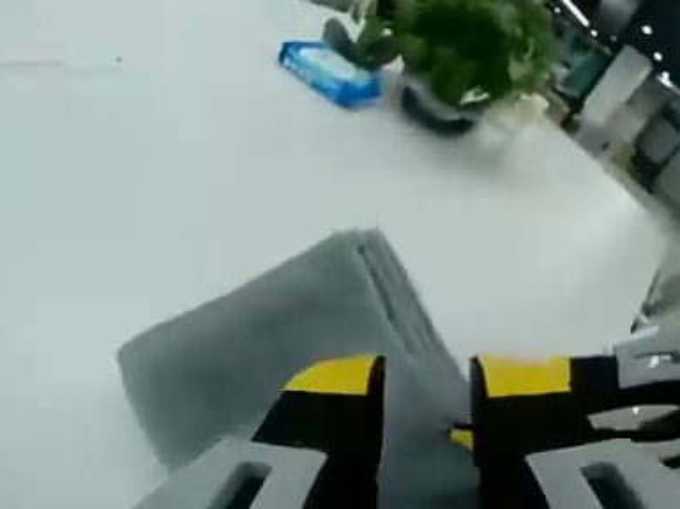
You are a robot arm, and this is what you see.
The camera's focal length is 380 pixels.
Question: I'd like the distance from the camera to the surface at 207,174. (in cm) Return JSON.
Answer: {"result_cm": 33.7}

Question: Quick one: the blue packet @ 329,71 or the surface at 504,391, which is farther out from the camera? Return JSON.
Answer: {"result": "blue packet @ 329,71"}

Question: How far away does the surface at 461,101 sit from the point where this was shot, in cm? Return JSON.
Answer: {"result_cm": 57.8}

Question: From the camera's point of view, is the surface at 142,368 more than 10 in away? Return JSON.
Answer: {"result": false}

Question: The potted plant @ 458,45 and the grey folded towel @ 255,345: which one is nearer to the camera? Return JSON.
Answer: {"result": "grey folded towel"}

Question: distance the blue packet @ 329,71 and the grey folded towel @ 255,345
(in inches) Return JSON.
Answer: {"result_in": 19.1}

